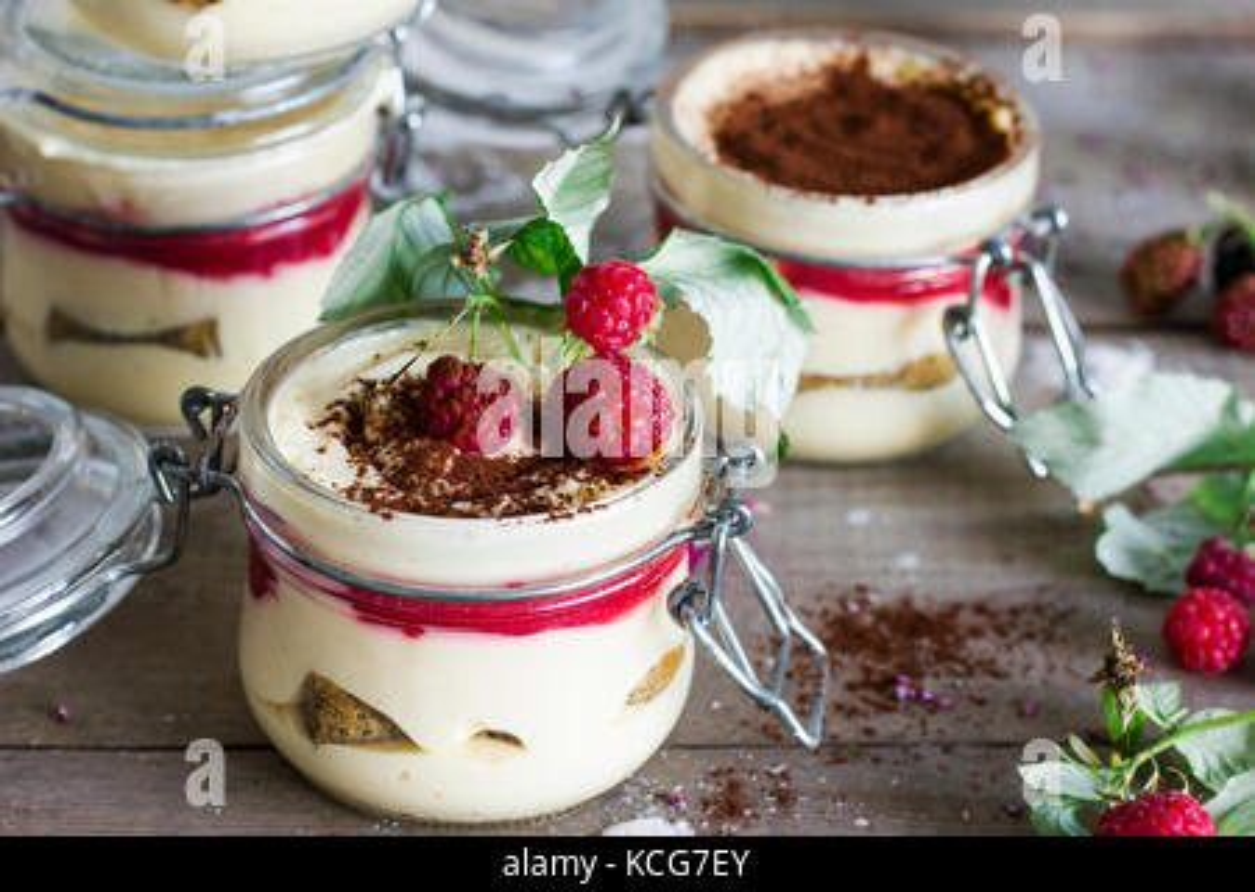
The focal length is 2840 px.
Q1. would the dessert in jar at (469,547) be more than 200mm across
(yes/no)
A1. No

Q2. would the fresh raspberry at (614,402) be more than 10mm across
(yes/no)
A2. Yes

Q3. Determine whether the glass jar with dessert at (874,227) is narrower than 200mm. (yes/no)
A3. Yes

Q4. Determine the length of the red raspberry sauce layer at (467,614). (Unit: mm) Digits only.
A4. 72

